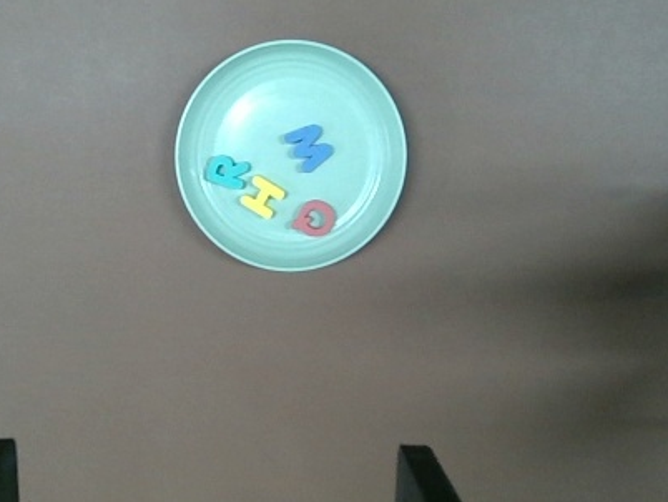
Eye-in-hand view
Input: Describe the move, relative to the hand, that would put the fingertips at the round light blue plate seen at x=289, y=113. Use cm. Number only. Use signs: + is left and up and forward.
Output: (-4.5, 13.2, 42.0)
